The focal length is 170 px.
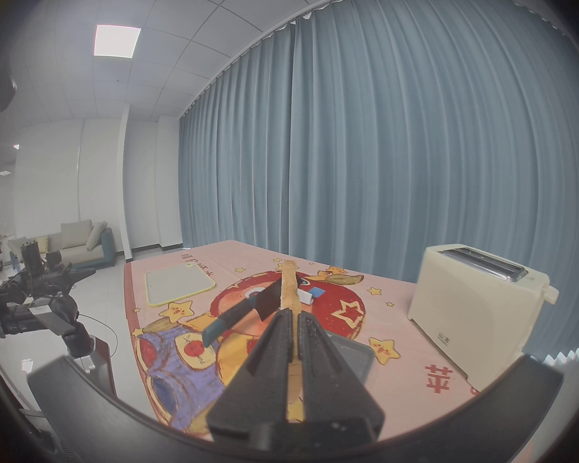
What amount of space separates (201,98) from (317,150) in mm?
2627

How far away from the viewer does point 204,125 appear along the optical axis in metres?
2.12

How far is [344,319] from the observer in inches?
12.53

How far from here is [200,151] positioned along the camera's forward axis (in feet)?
7.37

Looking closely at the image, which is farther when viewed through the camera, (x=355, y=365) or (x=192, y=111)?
(x=192, y=111)

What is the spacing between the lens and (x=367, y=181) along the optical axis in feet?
3.01

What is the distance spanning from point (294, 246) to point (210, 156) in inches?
69.64

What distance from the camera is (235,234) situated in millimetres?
1885

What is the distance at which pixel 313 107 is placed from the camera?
1007 millimetres

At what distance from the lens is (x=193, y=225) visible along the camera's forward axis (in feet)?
9.05

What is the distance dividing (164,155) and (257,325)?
4.03 m

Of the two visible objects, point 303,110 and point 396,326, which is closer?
point 396,326

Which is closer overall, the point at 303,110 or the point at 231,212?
the point at 303,110

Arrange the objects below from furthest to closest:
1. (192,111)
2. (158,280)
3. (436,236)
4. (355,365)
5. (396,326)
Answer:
1. (192,111)
2. (436,236)
3. (158,280)
4. (396,326)
5. (355,365)

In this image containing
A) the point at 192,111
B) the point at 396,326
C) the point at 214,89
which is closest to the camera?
the point at 396,326

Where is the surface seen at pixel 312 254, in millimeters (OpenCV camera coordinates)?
(172, 177, 1237)

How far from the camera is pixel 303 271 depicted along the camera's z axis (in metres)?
0.56

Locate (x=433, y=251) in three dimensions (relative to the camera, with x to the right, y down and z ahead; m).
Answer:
(0.261, 0.038, 0.242)

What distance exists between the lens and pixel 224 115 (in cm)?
174.4

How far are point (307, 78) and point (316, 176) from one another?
84.1cm

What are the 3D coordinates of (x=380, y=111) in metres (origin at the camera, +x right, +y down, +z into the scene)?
(0.537, -0.712, 0.769)

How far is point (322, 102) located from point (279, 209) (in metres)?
0.89

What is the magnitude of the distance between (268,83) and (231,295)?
67.46 inches
